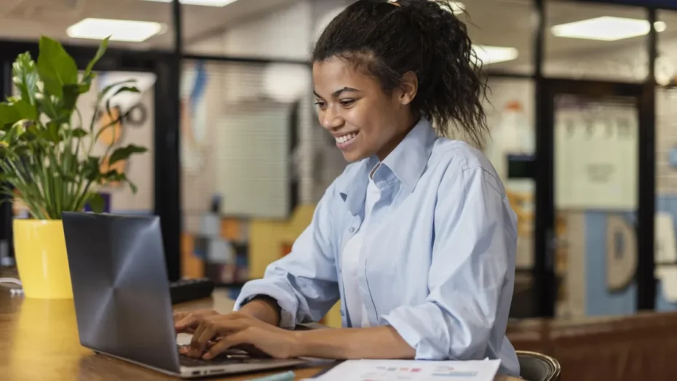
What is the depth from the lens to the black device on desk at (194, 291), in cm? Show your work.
Edge pixels: (170, 293), (214, 284)
Physical size parallel to the image plane ≈ 11.1 cm
Size in pixels = sqrt((214 - 170)^2 + (293 - 284)^2) = 45 px
Focal length ≈ 880 px
Distance = focal length * physical size / size in pixels = 880 * 11.1 / 45 = 217.1 cm
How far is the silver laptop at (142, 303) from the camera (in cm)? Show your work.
Edge pixels: (63, 214), (304, 361)
Physical size parallel to the image plane ≈ 39.9 cm
Size in pixels = sqrt((304 - 63)^2 + (361 - 214)^2) = 282 px
Distance = focal length * physical size / size in pixels = 880 * 39.9 / 282 = 124.5 cm
